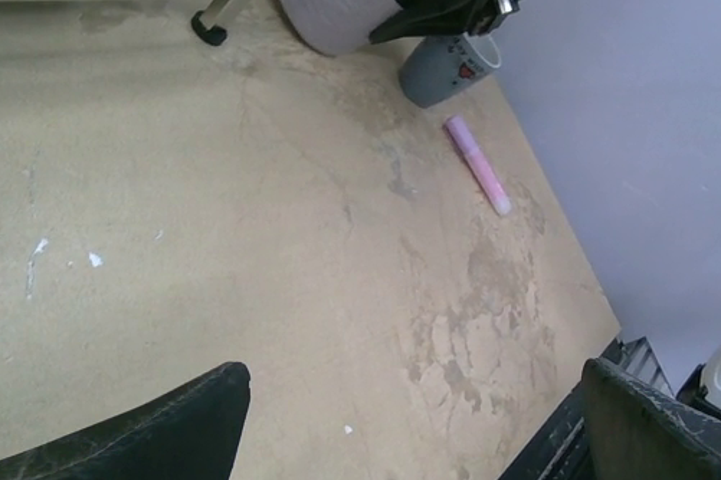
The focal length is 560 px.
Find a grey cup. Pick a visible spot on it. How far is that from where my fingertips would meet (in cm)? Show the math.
Where the fingertips would meet: pixel (413, 372), depth ≈ 14.8 cm
Grey cup: pixel (445, 65), depth ≈ 52.6 cm
Forward = object depth - fingertip depth = 52.6 - 14.8 = 37.8 cm
Right of the fingertips ≈ 0.9 cm
Down from the fingertips ≈ -22.5 cm
Distance = √(forward² + right² + down²) = √(37.8² + 0.9² + (-22.5)²) = 44.0 cm
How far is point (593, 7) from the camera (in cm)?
75.3
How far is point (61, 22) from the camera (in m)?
0.297
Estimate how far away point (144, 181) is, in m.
0.297
